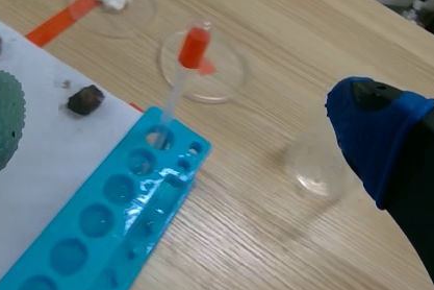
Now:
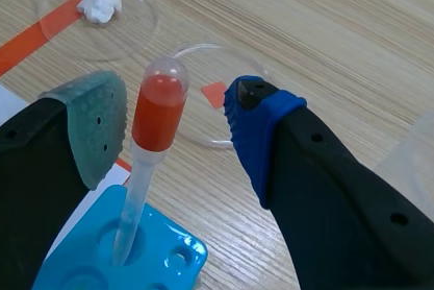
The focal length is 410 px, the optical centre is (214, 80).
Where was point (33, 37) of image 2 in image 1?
[64, 18]
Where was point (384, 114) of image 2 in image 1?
[323, 86]
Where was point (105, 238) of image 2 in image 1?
[150, 135]
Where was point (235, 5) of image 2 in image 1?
[215, 2]
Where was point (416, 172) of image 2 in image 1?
hidden
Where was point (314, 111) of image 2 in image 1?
[273, 81]
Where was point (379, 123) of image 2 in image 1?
[319, 92]
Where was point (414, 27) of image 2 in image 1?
[349, 26]
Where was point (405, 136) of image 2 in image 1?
hidden
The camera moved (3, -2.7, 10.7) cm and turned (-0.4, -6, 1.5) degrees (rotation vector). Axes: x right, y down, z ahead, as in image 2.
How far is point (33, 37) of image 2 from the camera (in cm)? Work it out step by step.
Same point in image 1: (64, 18)
Lens distortion: small
Without the rotation = (64, 18) rotated by (0.4, 6, -1.5) degrees = (109, 20)
Shift in x = 109 - 33 = 76 px
Pixels from centre = 109 - 214 = -105 px
Depth = (focal length * move right - pixels from centre * move ahead) / shift = (410 * 3 - (-105) * 10.7) / 76 = (1230 - (-1123.5)) / 76 = 2353.5 / 76 = 31.0 cm
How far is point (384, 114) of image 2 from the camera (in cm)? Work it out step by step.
Same point in image 1: (323, 86)
Lens distortion: small
Without the rotation = (323, 86) rotated by (0.4, 6, -1.5) degrees = (371, 80)
Shift in y = 80 - 114 = -34 px
Pixels from centre = 80 - 80 = 0 px
Depth = (focal length * move down - pixels from centre * move ahead) / shift = (410 * (-2.7) - 0 * 10.7) / (-34) = (-1107 - 0) / (-34) = -1107 / (-34) = 32.6 cm
